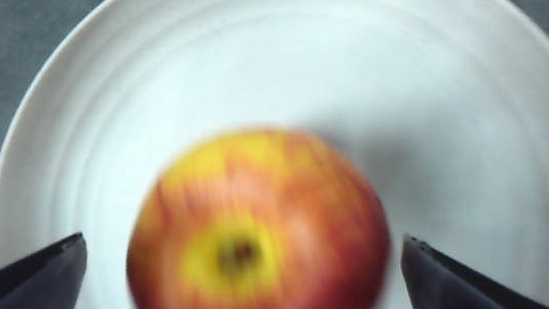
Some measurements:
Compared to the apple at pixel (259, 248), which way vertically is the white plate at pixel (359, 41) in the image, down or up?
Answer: up
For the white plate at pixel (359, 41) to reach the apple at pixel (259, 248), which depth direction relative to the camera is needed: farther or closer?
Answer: closer
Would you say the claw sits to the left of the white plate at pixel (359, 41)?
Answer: Yes.
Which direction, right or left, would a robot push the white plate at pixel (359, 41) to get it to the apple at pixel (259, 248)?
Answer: left
